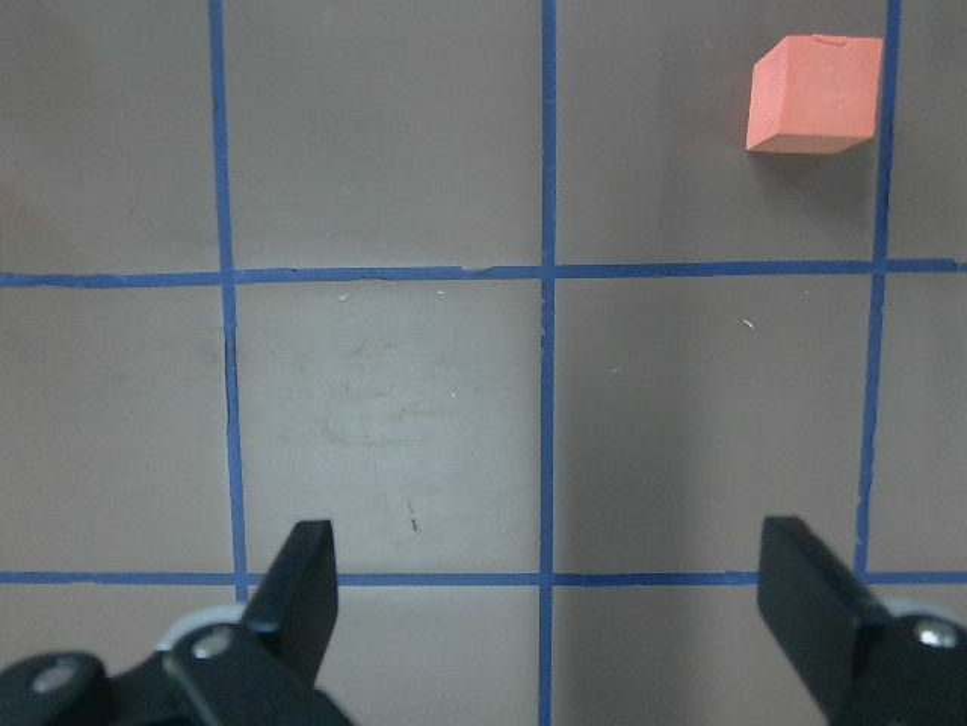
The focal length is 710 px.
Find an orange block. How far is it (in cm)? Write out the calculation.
Pixel: (818, 82)
Edge pixels: (750, 91), (877, 98)
Size in pixels = sqrt((877 - 750)^2 + (98 - 91)^2) = 127 px
Physical size: about 8.3 cm
Depth = focal length * physical size / size in pixels = 710 * 8.3 / 127 = 46.4 cm
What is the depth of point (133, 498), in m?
0.547
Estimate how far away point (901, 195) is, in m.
0.503
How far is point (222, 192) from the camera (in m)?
0.518
